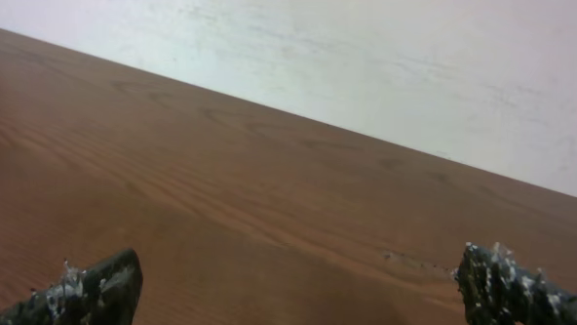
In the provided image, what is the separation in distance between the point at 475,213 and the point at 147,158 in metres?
0.464

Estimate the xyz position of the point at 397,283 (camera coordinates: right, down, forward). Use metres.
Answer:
(0.110, 0.123, 0.316)

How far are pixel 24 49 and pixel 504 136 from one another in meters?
0.989

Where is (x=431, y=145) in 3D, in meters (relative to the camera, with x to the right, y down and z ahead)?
(0.268, -0.031, 0.587)

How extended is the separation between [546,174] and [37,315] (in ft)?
2.293

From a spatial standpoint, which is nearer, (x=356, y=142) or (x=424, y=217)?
(x=424, y=217)

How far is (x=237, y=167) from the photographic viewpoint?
447 mm

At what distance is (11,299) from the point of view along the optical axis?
0.243 metres

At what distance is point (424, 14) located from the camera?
50.0 centimetres

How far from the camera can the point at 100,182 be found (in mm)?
372

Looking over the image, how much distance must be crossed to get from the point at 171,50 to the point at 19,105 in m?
0.285

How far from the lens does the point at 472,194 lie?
48.7cm

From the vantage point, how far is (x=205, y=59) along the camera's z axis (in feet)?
2.141

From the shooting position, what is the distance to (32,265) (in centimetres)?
26.9

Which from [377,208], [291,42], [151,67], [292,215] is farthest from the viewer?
[151,67]

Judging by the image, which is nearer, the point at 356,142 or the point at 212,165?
the point at 212,165

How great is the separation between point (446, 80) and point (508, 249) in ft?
0.938

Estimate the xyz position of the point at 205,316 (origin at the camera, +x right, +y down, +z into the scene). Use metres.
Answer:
(-0.068, 0.125, 0.255)

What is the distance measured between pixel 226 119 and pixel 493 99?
45.7cm

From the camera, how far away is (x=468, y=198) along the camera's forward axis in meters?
0.477

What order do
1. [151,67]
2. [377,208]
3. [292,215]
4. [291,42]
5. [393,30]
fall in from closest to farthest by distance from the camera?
[292,215] < [377,208] < [393,30] < [291,42] < [151,67]

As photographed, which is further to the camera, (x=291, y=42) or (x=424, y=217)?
(x=291, y=42)

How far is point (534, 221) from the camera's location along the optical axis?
1.491ft
